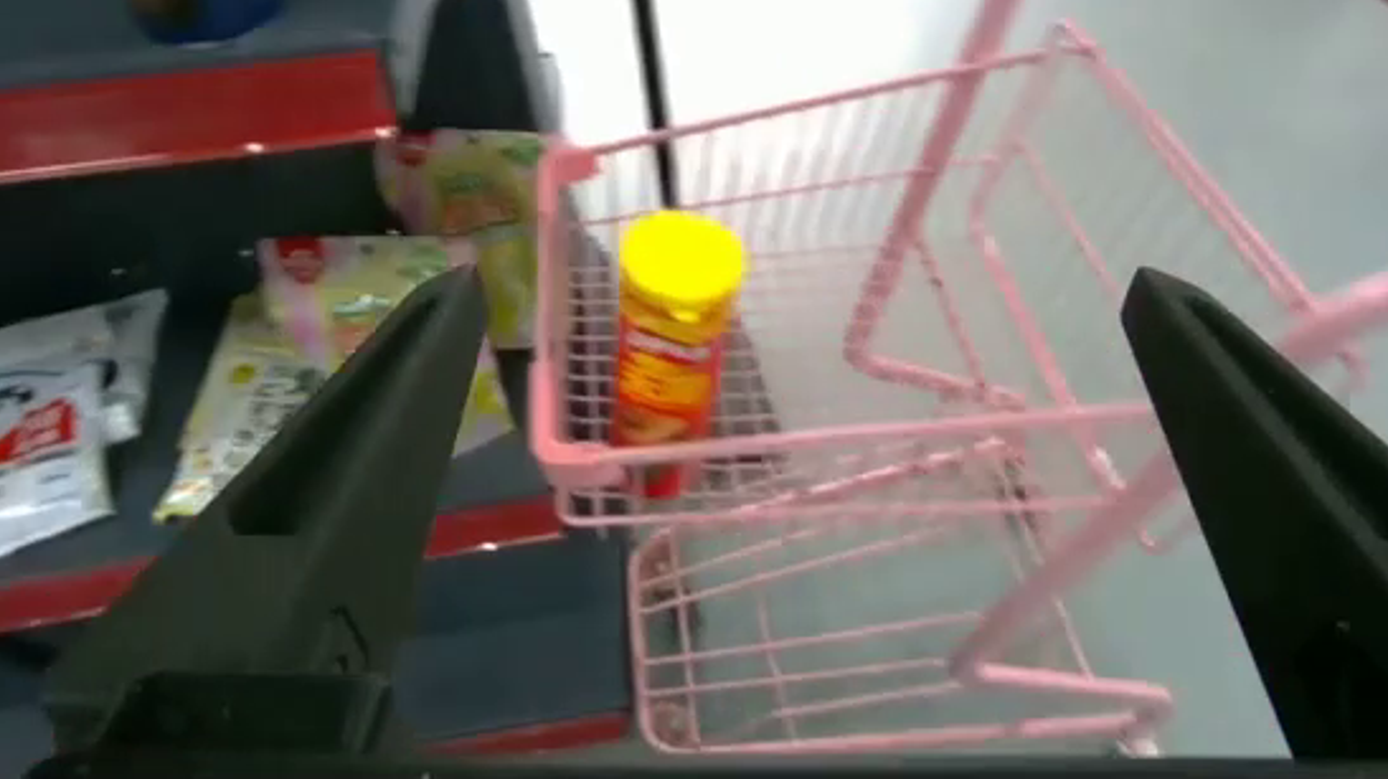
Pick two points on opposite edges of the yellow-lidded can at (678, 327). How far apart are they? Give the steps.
Physical size: about 6.1 cm
Opposite edges: (619, 325), (723, 330)
Size in pixels = sqrt((723 - 619)^2 + (330 - 325)^2) = 104 px
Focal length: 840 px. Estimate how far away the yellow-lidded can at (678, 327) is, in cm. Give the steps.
Distance = focal length * physical size / size in pixels = 840 * 6.1 / 104 = 49.3 cm
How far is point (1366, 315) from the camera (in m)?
0.414
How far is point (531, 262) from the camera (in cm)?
78.7
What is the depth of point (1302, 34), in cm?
230.5
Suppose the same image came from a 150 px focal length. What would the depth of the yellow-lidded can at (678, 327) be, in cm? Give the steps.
Distance = focal length * physical size / size in pixels = 150 * 6.1 / 104 = 8.8 cm
